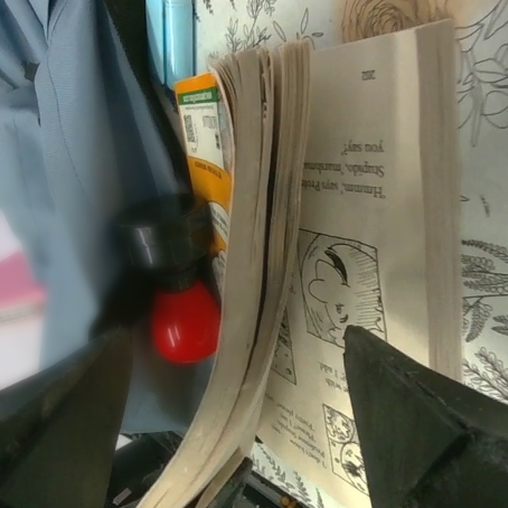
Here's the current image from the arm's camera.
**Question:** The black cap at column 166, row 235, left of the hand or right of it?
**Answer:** left

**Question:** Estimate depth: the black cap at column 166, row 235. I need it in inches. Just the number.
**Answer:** 8.2

